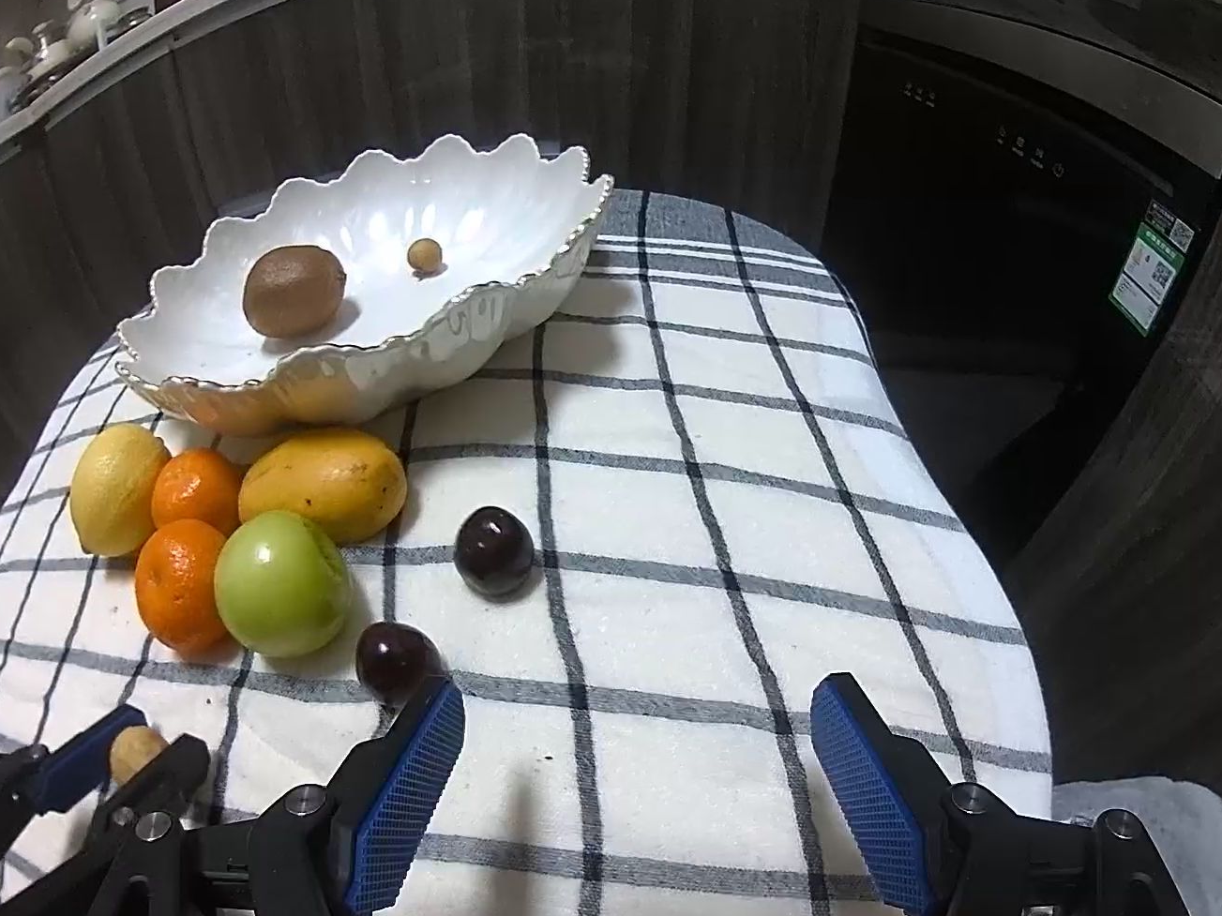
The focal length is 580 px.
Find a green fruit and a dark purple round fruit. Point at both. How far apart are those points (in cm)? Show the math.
Green fruit: at (280, 578), depth ≈ 14.8 cm
Dark purple round fruit: at (494, 548), depth ≈ 18.1 cm
Difference across the image ≈ 6.1 cm
Depth difference = 18.1 - 14.8 = 3.3 cm
Total distance = √(difference across the image² + depth difference²) = √(6.1² + 3.3²) = 6.9 cm
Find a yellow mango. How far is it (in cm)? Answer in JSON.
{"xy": [343, 480], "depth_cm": 18.6}
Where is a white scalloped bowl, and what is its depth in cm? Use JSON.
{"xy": [515, 222], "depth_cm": 32.3}
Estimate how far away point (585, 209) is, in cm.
26.9
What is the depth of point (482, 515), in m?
0.186
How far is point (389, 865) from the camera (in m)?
0.071
